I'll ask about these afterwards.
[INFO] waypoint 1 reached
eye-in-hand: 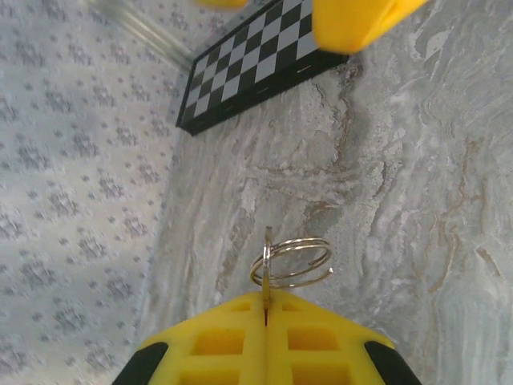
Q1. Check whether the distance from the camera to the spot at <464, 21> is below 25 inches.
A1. Yes

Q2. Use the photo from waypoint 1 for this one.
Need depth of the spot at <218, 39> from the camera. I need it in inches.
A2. 26.4 inches

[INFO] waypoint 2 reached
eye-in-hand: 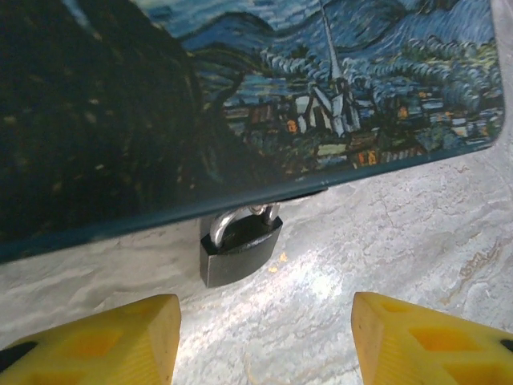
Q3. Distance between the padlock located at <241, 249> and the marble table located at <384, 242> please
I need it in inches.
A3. 4.1 inches

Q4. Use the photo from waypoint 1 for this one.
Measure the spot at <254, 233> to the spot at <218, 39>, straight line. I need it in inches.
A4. 18.3 inches

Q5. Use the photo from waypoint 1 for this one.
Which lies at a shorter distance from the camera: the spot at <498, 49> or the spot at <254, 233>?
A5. The spot at <498, 49>

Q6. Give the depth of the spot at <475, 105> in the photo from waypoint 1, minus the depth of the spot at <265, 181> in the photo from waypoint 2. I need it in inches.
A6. 8.9 inches

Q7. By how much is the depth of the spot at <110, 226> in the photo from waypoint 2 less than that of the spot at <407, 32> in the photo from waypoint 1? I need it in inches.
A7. 12.5 inches

